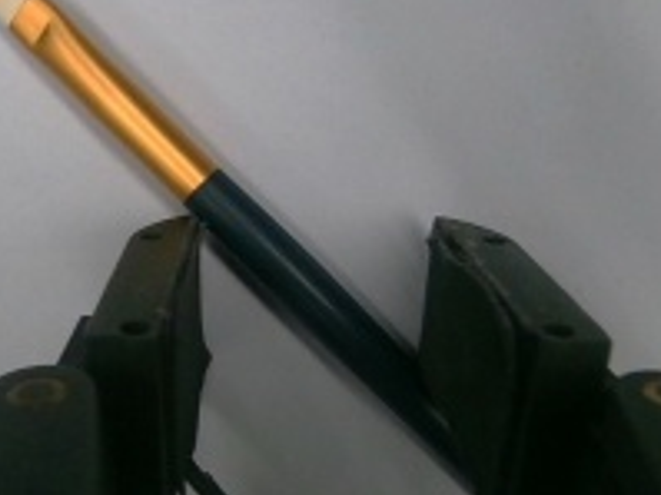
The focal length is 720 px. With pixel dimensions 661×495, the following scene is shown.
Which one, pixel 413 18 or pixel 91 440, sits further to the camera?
pixel 413 18

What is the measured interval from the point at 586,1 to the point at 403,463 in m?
0.08

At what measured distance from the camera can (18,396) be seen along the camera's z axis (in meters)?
0.07

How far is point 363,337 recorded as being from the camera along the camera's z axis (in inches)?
4.37

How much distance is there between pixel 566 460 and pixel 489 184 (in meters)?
0.05

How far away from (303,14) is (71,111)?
38 mm

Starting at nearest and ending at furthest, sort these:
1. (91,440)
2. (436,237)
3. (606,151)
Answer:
(91,440) < (436,237) < (606,151)

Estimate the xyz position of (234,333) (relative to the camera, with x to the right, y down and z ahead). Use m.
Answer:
(-0.015, 0.013, 0.111)

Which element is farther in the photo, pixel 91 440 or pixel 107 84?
pixel 107 84

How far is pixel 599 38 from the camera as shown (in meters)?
0.11

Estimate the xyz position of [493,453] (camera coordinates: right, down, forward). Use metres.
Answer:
(0.017, 0.021, 0.076)

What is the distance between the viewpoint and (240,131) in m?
0.11

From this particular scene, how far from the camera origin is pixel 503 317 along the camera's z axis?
7.5 cm

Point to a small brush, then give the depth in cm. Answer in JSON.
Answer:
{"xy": [101, 98], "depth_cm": 10.4}

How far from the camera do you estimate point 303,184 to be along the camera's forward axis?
111 millimetres

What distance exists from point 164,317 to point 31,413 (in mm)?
16

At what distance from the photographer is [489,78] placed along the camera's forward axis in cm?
11.2

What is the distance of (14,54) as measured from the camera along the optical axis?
4.10 inches
